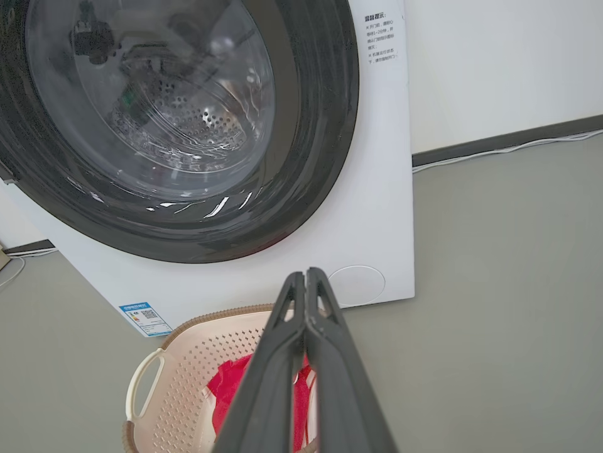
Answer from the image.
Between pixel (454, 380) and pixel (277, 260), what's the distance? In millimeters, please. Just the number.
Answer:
370
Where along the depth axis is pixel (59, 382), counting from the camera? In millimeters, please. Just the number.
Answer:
730
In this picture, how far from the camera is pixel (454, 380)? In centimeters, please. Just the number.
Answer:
49.6
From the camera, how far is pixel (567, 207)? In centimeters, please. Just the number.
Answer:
77.9
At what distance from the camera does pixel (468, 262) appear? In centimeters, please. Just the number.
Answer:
70.8
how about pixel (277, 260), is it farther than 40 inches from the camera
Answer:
No.
